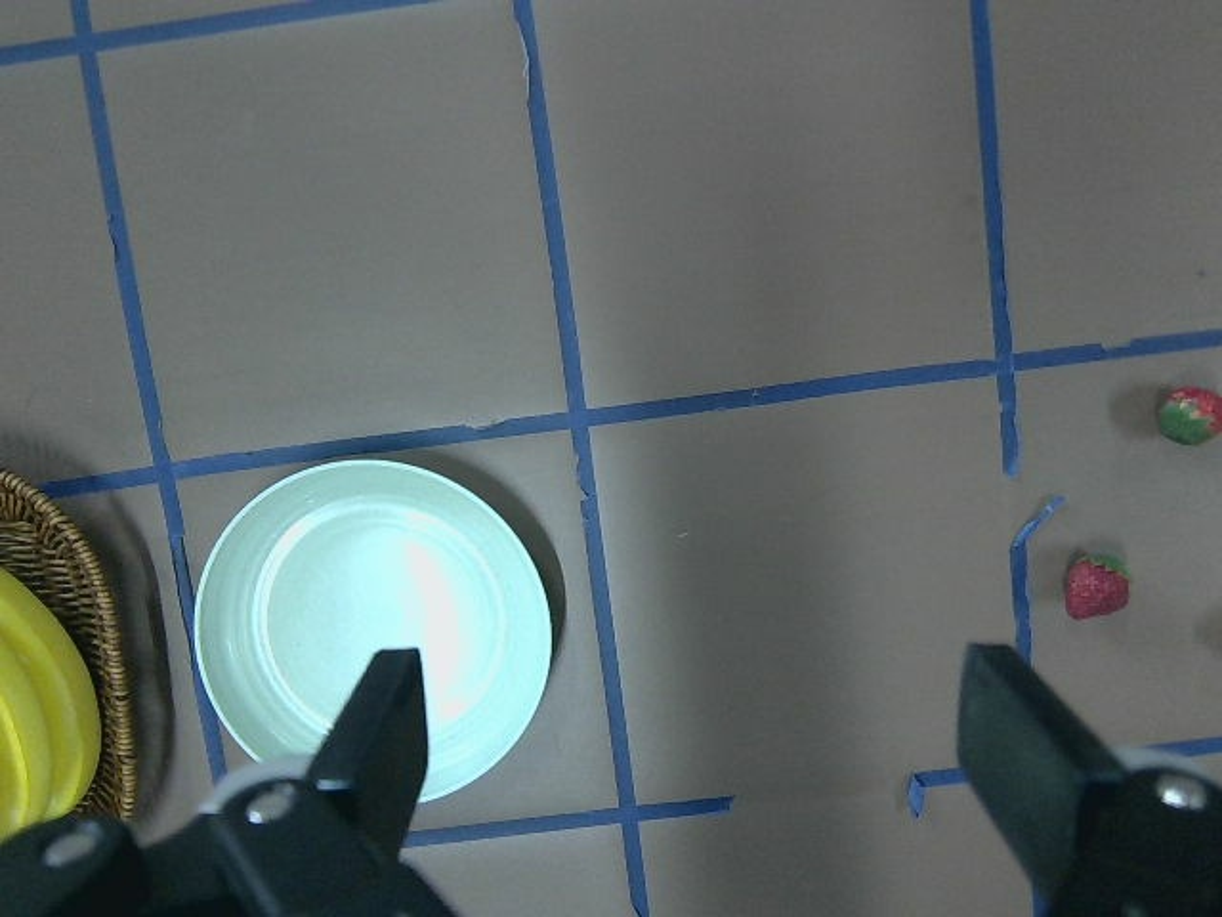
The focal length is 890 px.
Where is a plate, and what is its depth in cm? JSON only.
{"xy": [358, 558], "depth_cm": 50.7}
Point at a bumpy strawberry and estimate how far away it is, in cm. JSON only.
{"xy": [1096, 581], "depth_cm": 48.3}
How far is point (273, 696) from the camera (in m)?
0.511
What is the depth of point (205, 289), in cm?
49.5
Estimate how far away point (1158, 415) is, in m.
0.491
